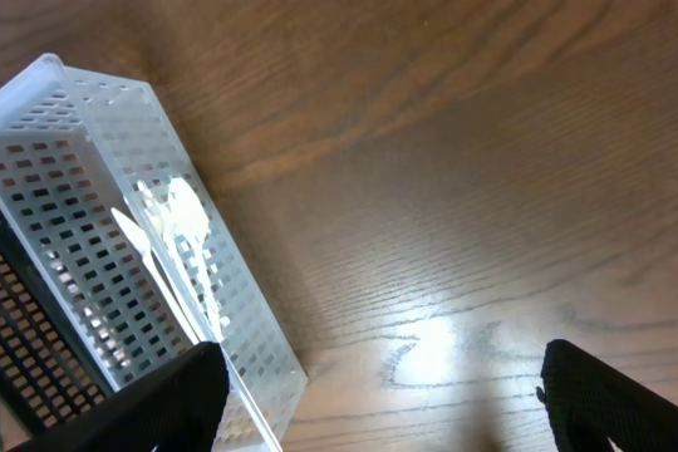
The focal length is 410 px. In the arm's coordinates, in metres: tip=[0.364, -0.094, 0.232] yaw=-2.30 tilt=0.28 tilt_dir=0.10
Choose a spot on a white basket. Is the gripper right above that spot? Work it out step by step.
White basket: at (83, 156)
Going straight down, the gripper lands at: (441, 197)
Offset right in the image: about -0.337 m
Offset up in the image: about 0.026 m
Image right, in the arm's axes = (cos(yaw), sin(yaw)) = (cos(-2.30), sin(-2.30)) = (-0.666, -0.746)
Image up, in the arm's axes = (-sin(yaw), cos(yaw)) = (0.746, -0.666)
Move = offset right * image right + offset up * image up = -0.337 * (-0.666, -0.746) + 0.026 * (0.746, -0.666) = (0.244, 0.234) m
Target = tip + move = (0.364, -0.094) + (0.244, 0.234) = (0.608, 0.140) m
Length of the move = sqrt(0.244^2 + 0.234^2) = 0.338 m
Lined up (within 0.02 m)? 0.338 >= 0.02, so no
